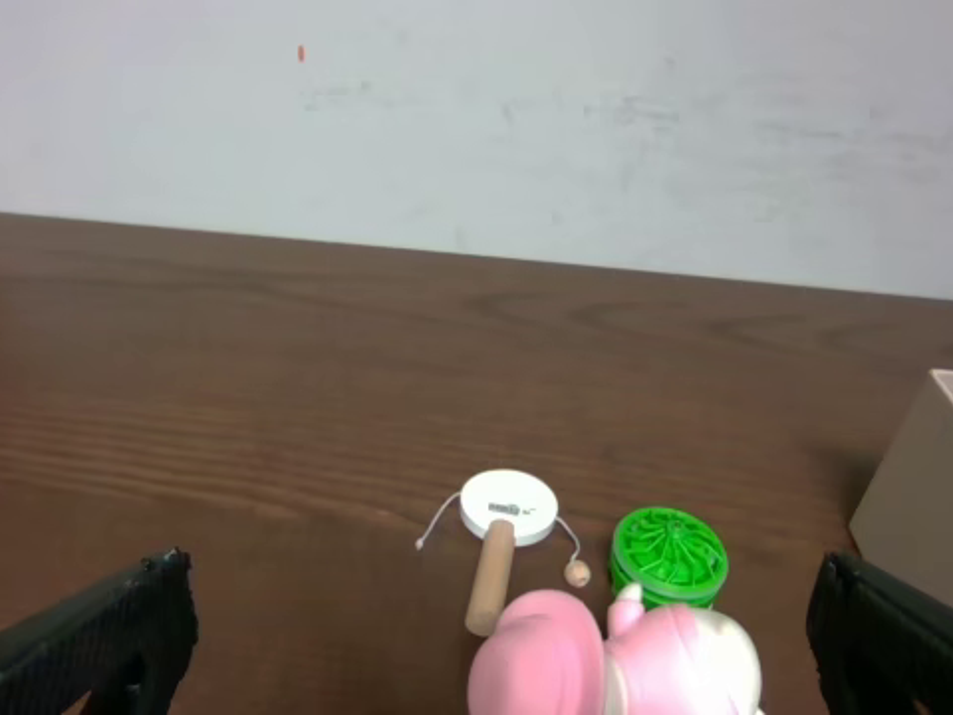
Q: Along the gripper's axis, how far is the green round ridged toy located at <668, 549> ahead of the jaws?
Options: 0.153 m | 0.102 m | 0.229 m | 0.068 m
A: 0.153 m
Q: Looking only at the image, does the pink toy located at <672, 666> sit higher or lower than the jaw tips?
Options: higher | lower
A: lower
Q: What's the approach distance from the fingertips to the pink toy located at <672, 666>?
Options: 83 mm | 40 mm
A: 83 mm
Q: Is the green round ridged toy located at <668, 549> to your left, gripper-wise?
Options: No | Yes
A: No
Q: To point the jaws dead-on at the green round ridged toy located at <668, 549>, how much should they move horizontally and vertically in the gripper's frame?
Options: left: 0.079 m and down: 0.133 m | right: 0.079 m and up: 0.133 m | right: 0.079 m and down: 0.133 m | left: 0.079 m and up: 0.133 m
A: right: 0.079 m and down: 0.133 m
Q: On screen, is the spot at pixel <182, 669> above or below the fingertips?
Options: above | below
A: below
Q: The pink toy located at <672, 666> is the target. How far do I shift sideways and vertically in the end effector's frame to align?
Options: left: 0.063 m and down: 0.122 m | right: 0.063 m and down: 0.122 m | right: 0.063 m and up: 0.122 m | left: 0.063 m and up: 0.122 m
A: right: 0.063 m and down: 0.122 m
